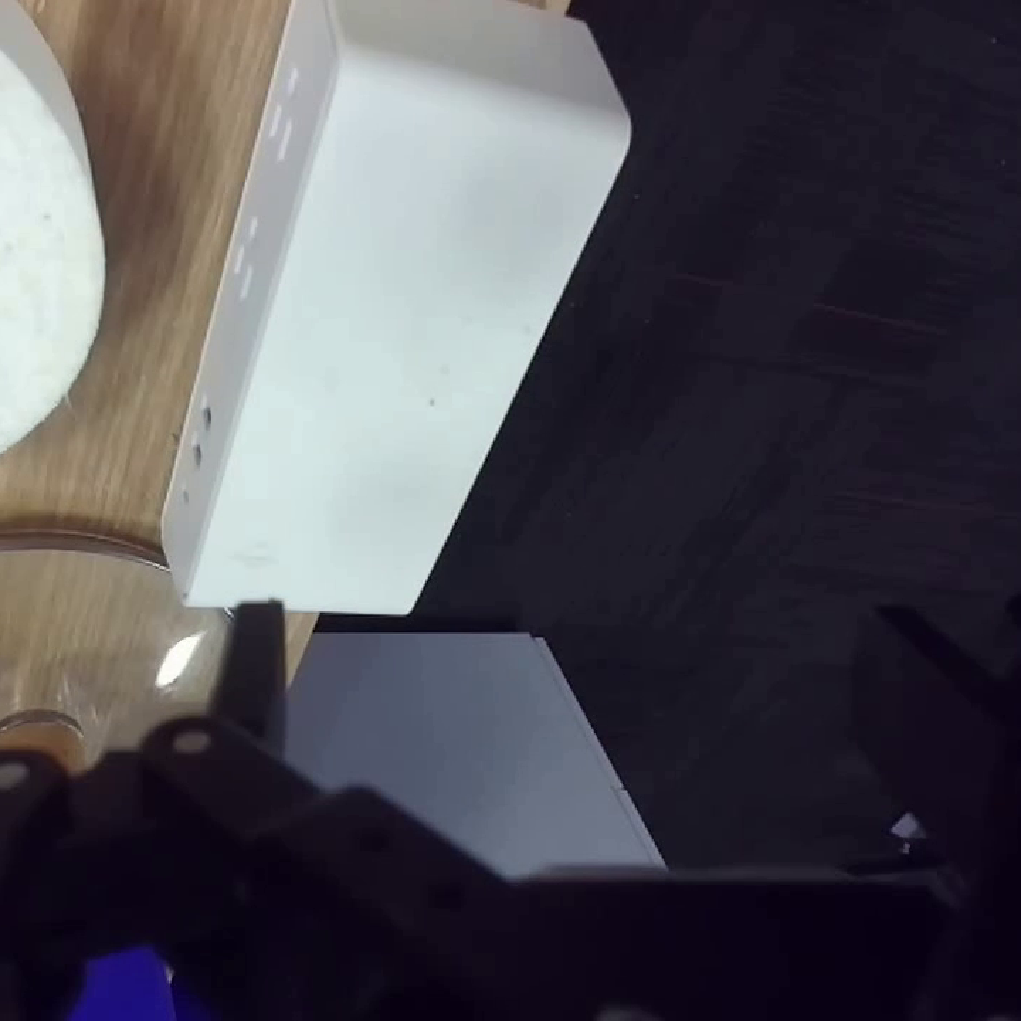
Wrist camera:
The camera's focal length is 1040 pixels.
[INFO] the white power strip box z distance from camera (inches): 9.4
